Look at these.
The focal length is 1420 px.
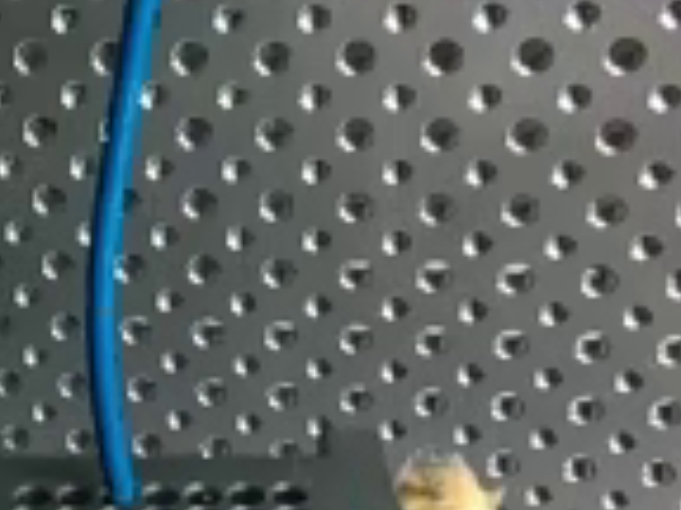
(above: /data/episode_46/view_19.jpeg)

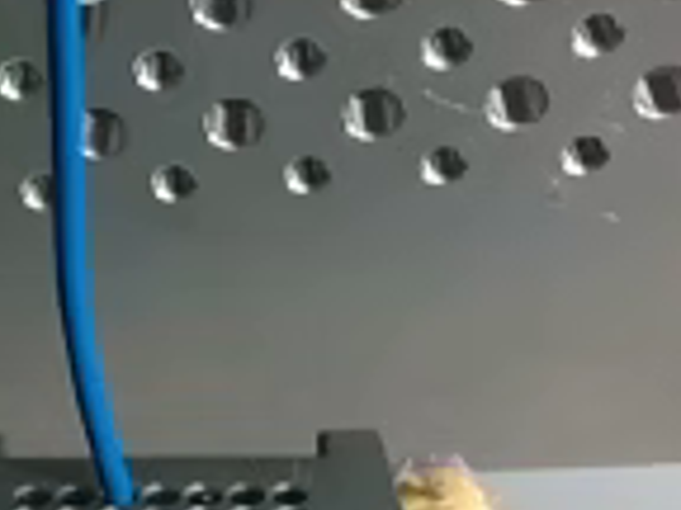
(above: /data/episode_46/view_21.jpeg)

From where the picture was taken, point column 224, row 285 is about 226 millimeters away.
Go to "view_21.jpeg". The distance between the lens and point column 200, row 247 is 221 millimeters.
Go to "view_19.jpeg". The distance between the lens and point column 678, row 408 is 389 millimeters.
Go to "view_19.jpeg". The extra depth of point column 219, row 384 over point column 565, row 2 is 66 millimeters.
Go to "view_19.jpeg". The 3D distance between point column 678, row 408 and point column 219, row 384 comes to 122 millimeters.
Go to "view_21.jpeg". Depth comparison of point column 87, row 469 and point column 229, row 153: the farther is point column 229, row 153.
